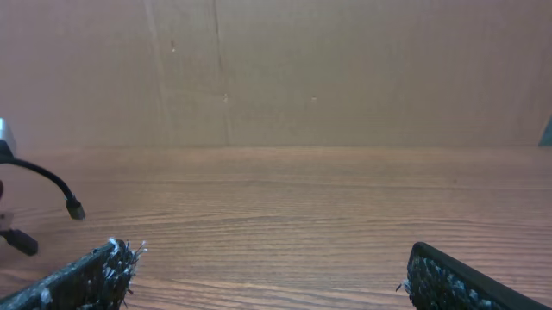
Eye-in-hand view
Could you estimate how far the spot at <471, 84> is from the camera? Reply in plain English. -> Roughly 21.6 inches from the viewpoint.
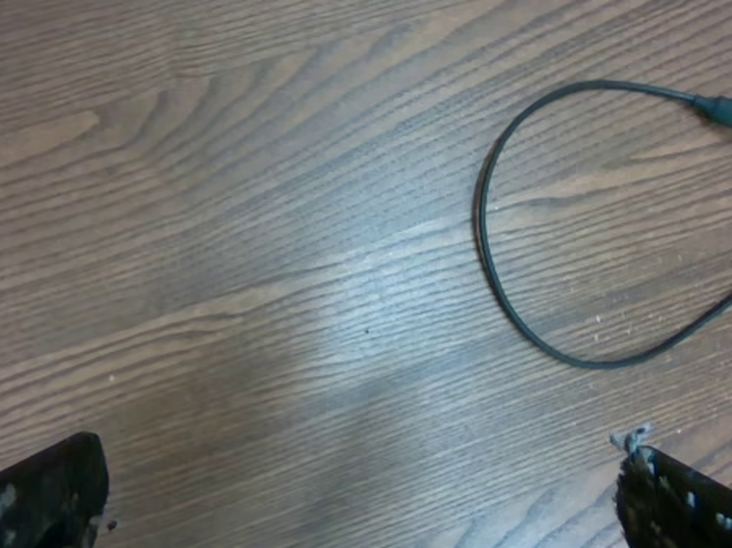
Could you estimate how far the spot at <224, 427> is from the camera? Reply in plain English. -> Roughly 11.0 inches from the viewpoint.
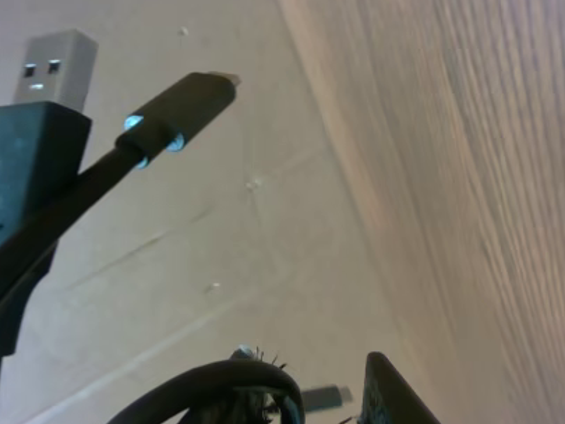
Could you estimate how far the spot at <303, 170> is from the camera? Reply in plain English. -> Roughly 23.2 inches from the viewpoint.
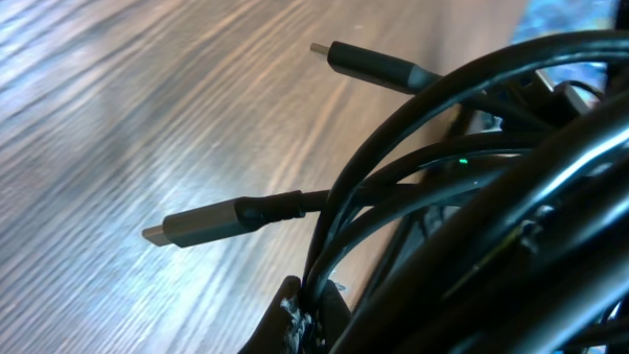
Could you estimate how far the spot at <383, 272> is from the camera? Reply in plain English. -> Roughly 15.1 inches from the viewpoint.
